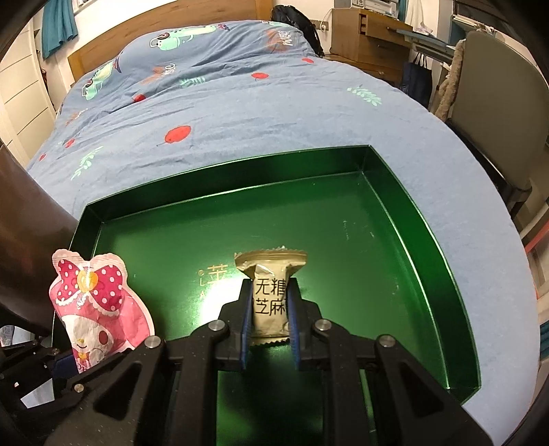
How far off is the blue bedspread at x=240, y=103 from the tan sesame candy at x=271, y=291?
About 32.1 centimetres apart.
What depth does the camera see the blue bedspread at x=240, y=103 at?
Depth: 30.5 centimetres.
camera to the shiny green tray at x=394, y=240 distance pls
Roughly 14.7 centimetres from the viewpoint.
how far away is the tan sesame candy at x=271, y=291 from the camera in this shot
It's 10.0 centimetres away.
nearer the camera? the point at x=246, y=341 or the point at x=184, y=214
The point at x=246, y=341 is closest.
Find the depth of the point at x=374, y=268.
Depth: 13.7 centimetres.
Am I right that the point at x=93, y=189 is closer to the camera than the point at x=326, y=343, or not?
no
